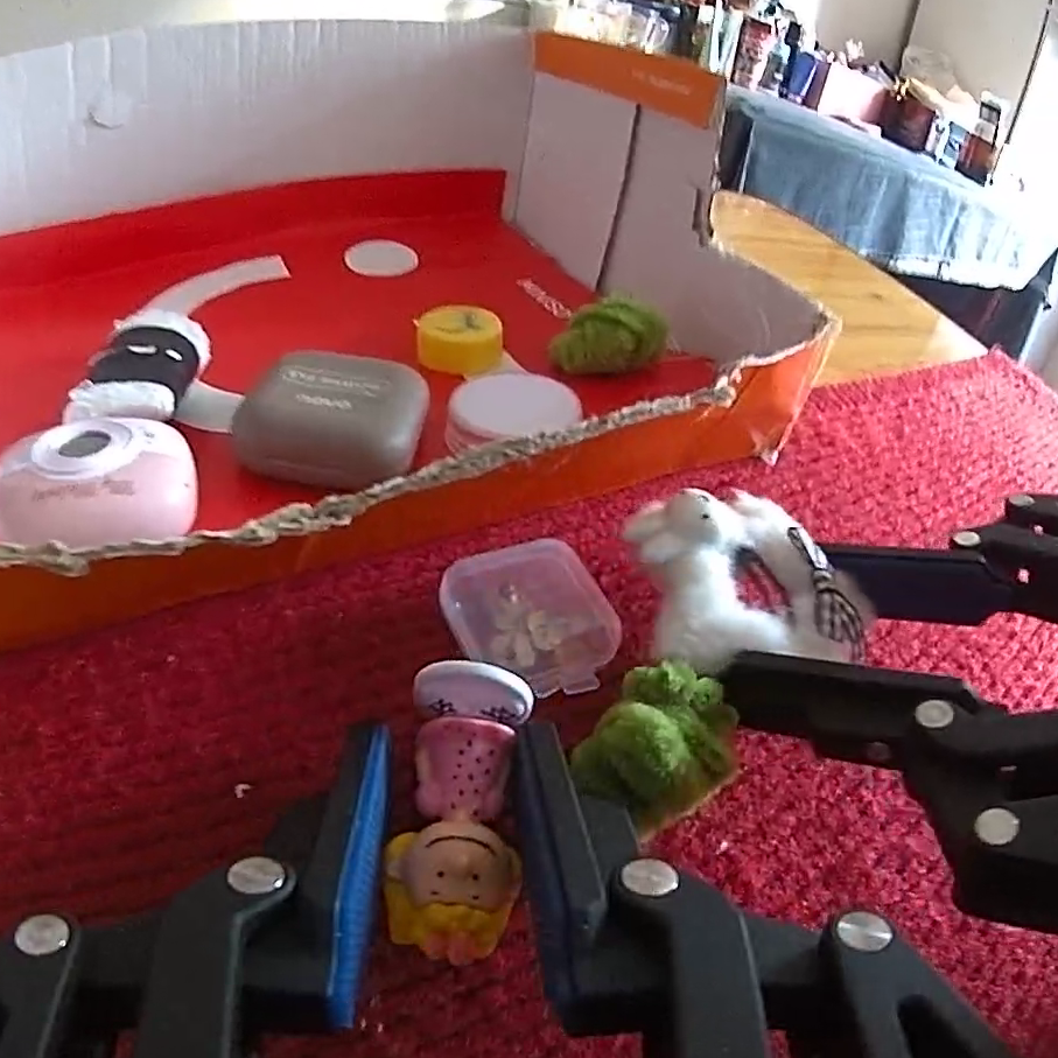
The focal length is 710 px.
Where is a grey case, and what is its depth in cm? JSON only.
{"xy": [329, 419], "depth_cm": 17.8}
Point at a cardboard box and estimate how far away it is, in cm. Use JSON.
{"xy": [595, 139], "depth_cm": 26.7}
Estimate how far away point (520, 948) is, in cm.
11.6
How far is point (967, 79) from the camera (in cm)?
110.6
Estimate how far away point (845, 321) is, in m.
0.35
